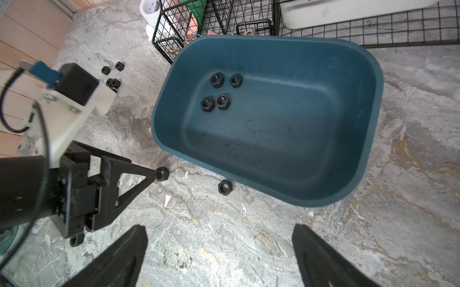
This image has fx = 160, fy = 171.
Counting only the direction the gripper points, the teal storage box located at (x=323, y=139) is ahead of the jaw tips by 12.6cm.
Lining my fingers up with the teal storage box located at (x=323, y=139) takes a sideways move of 13.1cm right.
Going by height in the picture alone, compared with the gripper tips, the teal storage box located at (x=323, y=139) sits higher.
